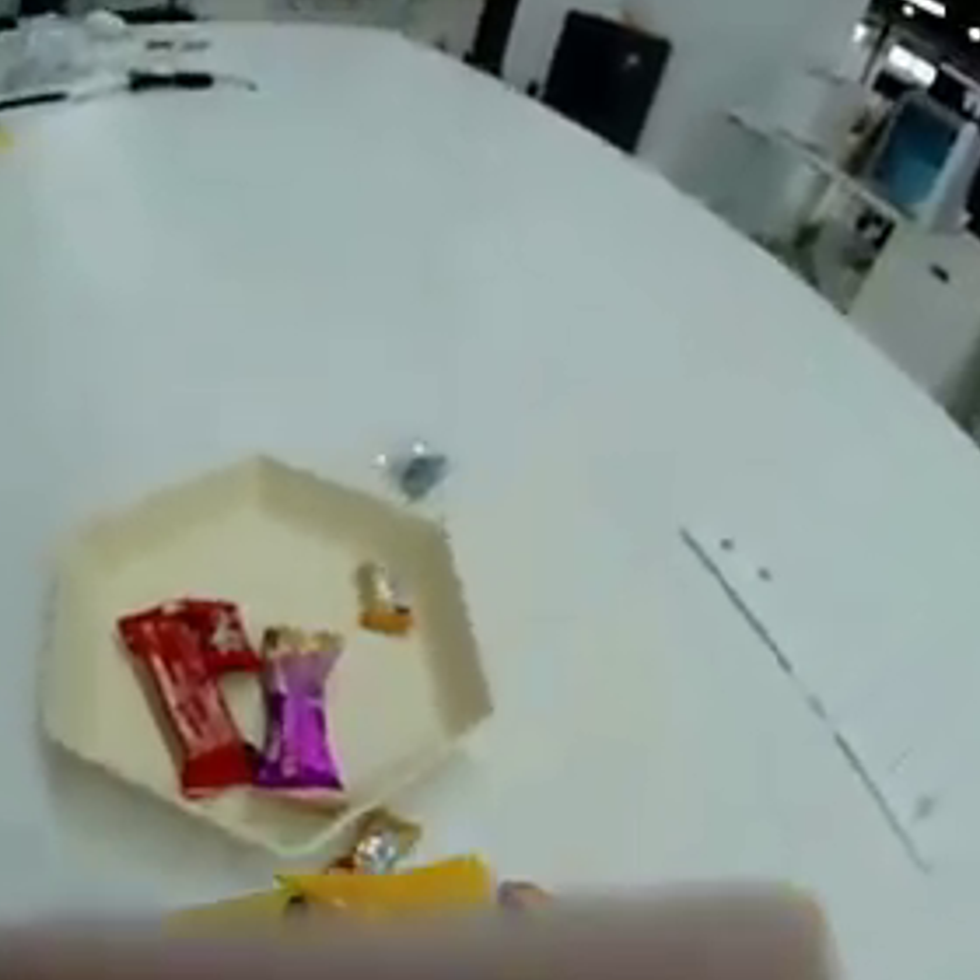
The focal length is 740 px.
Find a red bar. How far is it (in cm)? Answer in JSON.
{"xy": [190, 687], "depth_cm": 31.8}
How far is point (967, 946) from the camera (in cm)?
31.5
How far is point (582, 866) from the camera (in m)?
0.321
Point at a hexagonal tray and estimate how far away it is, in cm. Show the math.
Location: (106, 673)
Edge pixels: (59, 578), (470, 728)
Apparent span = sqrt((470 - 59)^2 + (728 - 578)^2) = 438 px
Real span ≈ 20.9 cm
Depth = focal length * real span / apparent span = 740 * 20.9 / 438 = 35.3 cm
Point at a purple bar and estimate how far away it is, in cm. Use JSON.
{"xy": [302, 715], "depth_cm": 31.6}
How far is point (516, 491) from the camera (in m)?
0.469
